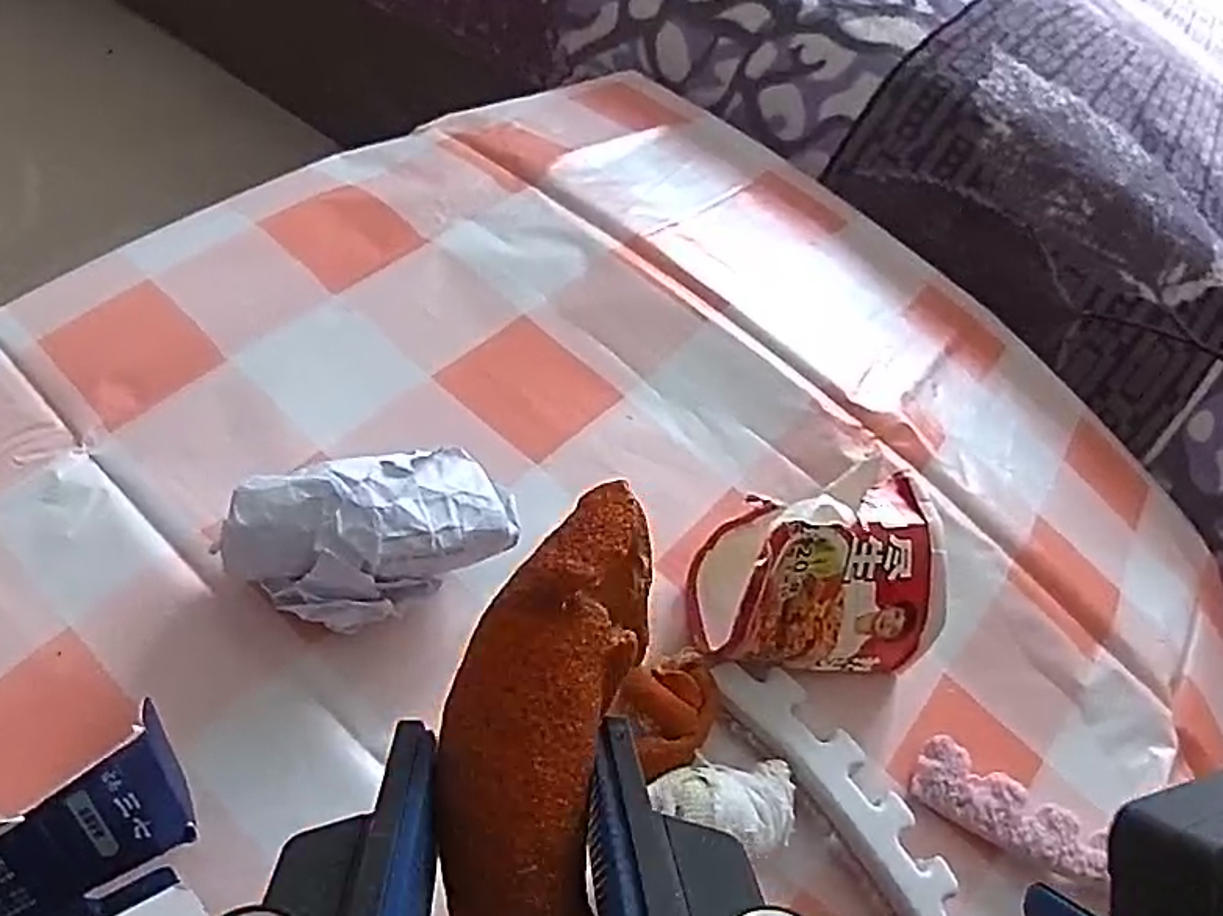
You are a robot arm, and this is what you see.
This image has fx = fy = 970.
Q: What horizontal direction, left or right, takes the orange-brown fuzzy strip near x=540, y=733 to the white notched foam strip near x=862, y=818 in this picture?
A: Right.
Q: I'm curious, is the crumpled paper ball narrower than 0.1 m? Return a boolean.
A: True
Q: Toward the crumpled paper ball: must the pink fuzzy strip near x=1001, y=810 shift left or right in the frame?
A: Left.
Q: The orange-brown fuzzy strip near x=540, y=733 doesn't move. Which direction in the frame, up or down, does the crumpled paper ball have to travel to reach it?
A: Down.
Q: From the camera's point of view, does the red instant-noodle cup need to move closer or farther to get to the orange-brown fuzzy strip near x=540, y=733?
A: Closer.
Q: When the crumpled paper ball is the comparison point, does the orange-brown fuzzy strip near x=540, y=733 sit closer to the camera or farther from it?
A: Closer.
